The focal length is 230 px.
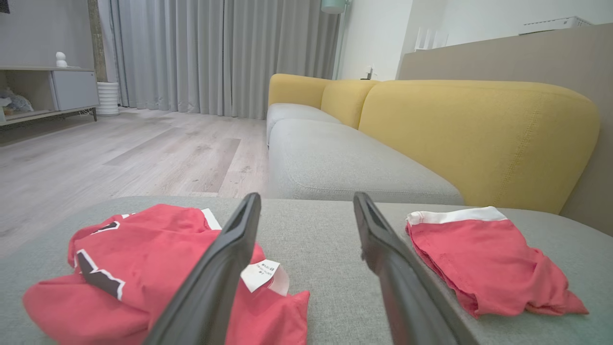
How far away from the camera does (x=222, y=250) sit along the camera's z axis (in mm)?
80

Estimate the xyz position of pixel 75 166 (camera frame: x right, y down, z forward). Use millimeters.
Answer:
(-1317, -97, 1276)

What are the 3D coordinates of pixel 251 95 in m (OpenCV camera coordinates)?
(-0.804, -1.266, 3.375)

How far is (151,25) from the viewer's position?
2843 mm

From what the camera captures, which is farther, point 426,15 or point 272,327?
point 426,15

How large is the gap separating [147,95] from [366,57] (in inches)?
113.86

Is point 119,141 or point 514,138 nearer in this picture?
point 514,138

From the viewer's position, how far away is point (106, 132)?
192.4 centimetres

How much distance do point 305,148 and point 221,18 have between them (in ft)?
10.189

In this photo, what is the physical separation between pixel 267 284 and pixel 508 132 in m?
0.770

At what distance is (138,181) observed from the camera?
47.60 inches

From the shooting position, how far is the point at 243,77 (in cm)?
327.1

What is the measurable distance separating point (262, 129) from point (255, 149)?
0.927m

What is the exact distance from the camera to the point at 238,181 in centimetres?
135.9

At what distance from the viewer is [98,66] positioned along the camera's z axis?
235.7cm

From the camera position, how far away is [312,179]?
626 millimetres

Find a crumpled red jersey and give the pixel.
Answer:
[143, 248]

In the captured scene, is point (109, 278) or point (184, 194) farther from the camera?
point (184, 194)
